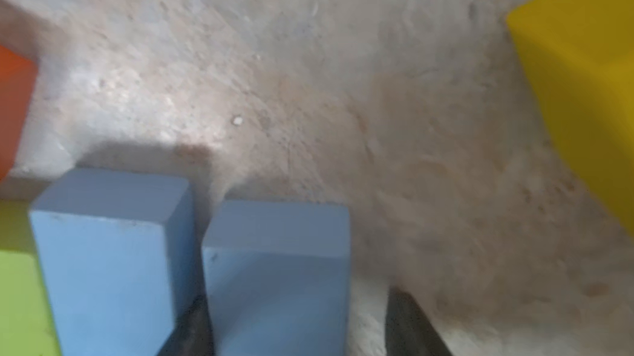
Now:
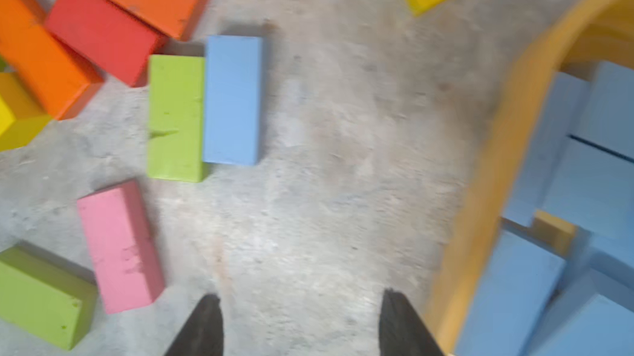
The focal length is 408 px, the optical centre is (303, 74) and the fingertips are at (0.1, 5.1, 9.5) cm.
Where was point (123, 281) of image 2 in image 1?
out of view
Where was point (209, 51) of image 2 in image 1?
[40, 241]
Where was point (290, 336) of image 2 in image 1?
out of view
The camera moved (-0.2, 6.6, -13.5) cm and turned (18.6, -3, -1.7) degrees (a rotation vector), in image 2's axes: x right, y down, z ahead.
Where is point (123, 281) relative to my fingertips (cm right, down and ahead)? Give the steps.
Same point in image 1: out of view, so can't triangulate
Depth ≈ 21.7 cm
Right of the camera ≈ -9.6 cm
Down from the camera ≈ 10.3 cm
Offset = (right, down, depth) - fingertips = (-9.6, 10.3, 21.7) - (0.1, 5.1, 9.5) = (-9.7, 5.2, 12.2) cm
Would the fingertips close on that exact spot? no
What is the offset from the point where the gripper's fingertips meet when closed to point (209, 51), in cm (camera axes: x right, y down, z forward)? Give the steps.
Same point in image 1: (40, 241)
Lens distortion: small
Without the rotation = (40, 241) rotated by (-18.6, 3, 1.7) degrees = (10, 406)
Shift in y = 406 - 51 = 355 px
Pixels from centre = 406 - 74 = 332 px
Depth = (focal length * move down - pixels from centre * move ahead) / shift = (408 * 6.6 - 332 * (-13.5)) / 355 = (2692.8 - (-4482)) / 355 = 7174.8 / 355 = 20.2 cm
Right of the camera = (x - centre x) * depth / focal length = (209 - 303) * 20.2 / 408 = -4.7 cm
Down from the camera = (y - centre y) * depth / focal length = (51 - 74) * 20.2 / 408 = -1.1 cm
Offset = (right, down, depth) - fingertips = (-4.7, -1.1, 20.2) - (0.1, 5.1, 9.5) = (-4.8, -6.2, 10.7) cm
Would the fingertips close on that exact spot? no
